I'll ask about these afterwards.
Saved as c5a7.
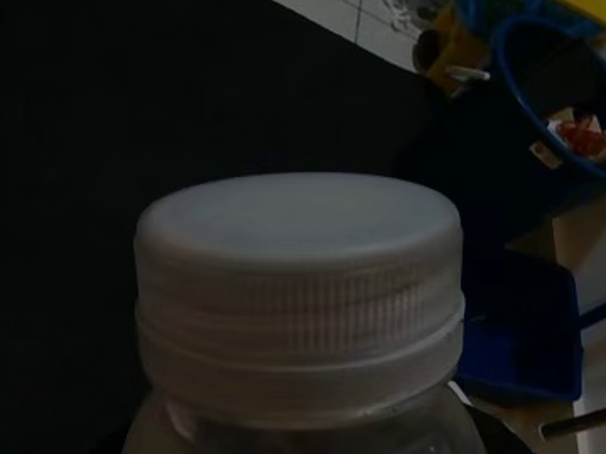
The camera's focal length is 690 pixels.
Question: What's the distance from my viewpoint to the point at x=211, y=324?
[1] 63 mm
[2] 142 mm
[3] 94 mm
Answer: 1

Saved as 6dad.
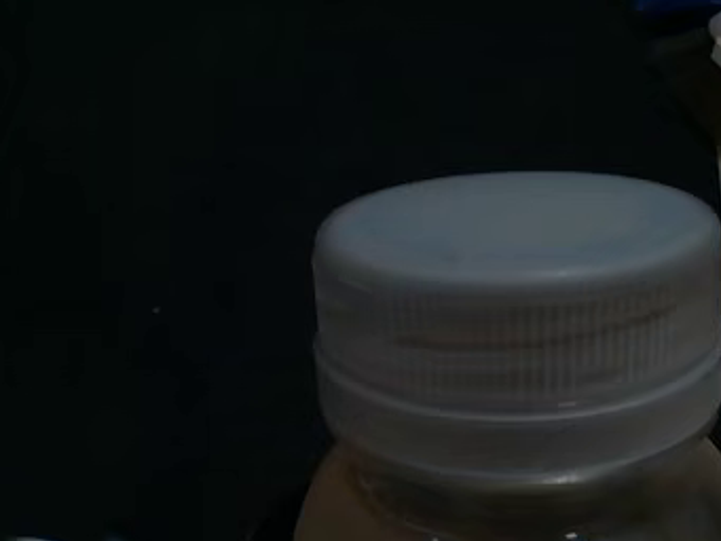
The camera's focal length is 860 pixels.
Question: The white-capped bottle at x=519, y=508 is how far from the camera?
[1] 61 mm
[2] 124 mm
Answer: 1

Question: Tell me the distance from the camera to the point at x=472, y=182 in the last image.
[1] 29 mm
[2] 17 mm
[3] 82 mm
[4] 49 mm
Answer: 3

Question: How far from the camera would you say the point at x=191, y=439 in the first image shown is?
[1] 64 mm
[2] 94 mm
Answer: 1

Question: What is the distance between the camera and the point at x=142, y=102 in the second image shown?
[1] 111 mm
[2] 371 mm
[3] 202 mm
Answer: 2

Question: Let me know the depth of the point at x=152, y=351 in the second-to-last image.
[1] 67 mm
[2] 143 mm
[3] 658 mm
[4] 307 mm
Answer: 1

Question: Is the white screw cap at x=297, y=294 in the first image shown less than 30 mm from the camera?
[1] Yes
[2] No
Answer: 2

